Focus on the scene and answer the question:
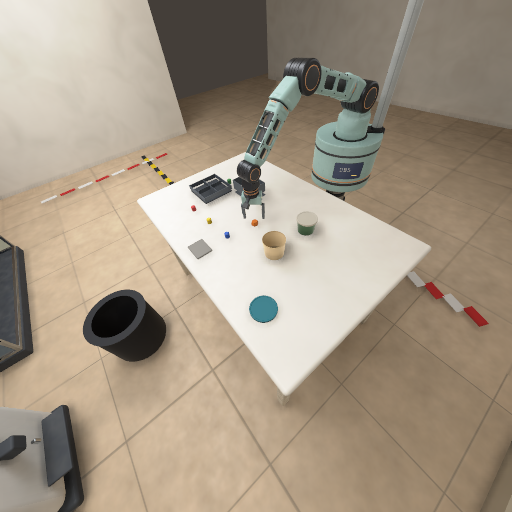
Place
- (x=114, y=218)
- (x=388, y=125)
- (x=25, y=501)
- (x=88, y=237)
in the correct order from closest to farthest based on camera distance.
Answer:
(x=25, y=501)
(x=88, y=237)
(x=114, y=218)
(x=388, y=125)

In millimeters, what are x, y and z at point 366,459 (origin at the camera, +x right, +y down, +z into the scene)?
(537, 990, 1070)

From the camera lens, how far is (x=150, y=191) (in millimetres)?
2759

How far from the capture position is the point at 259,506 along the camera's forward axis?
99.9cm

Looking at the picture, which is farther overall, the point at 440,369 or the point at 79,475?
the point at 440,369

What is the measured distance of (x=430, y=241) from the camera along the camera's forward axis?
6.235 feet

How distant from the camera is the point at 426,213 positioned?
2124mm

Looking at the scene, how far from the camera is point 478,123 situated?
3246 millimetres

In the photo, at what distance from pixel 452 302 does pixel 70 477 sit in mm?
2424

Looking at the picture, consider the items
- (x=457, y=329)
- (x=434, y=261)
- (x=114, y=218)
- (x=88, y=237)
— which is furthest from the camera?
(x=114, y=218)

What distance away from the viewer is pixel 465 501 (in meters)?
0.961

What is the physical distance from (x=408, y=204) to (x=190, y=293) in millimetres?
2274

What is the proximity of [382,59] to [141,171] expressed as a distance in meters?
4.405

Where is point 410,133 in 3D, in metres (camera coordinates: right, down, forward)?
(2.256, -1.789, 3.211)

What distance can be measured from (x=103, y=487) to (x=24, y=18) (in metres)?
4.112

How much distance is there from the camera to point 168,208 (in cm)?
123.6

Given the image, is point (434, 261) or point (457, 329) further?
point (434, 261)

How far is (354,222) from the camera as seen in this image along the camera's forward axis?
1.049 m

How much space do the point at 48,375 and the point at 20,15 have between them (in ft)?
11.450

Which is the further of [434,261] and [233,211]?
[434,261]

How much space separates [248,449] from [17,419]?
1091mm

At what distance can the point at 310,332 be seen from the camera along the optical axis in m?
0.733

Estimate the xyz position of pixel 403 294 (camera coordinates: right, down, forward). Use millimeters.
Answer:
(1077, 281, 1606)
